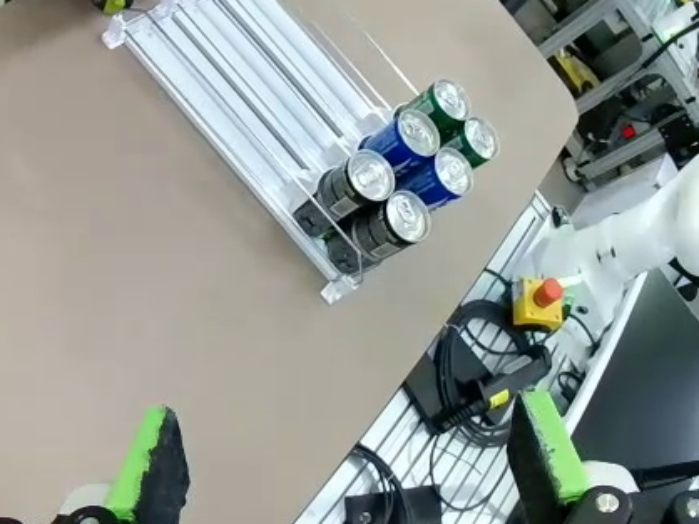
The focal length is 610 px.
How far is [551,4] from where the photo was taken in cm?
312.4

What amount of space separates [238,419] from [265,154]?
28.1cm

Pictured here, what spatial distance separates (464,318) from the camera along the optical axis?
0.94m

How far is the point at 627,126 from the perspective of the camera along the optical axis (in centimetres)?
270.2

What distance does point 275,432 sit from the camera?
57.0cm

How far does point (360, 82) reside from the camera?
767 mm

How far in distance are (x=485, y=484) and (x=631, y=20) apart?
189.0 cm

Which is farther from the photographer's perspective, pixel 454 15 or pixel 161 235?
pixel 454 15

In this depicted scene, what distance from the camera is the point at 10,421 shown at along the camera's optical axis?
1.443 ft

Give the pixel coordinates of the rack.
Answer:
(244, 52)

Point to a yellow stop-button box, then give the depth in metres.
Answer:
[537, 302], 0.951 metres

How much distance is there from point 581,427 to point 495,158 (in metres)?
0.47

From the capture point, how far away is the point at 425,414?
2.776 ft

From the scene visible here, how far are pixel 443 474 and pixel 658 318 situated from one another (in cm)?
61.0

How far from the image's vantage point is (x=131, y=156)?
22.27 inches

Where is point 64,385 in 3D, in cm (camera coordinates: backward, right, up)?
(-47.3, -24.3, -10.8)

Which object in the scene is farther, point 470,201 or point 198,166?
point 470,201

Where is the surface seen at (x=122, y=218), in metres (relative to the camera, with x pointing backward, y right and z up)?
(-0.545, -0.214, 0.041)

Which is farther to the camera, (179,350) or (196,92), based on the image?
(196,92)
